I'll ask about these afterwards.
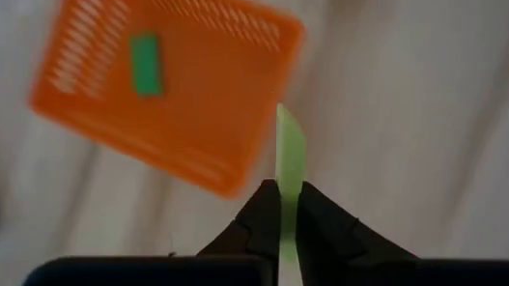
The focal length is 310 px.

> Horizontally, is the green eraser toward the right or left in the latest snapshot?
left
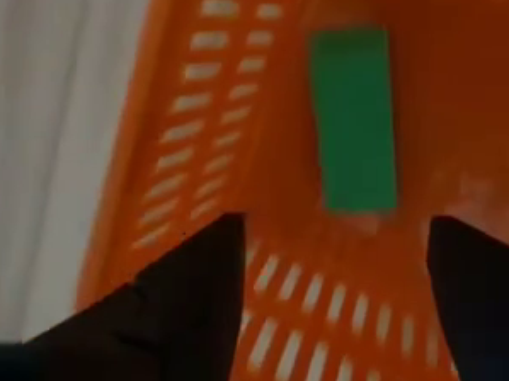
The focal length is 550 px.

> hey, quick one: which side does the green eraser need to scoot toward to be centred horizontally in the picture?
left
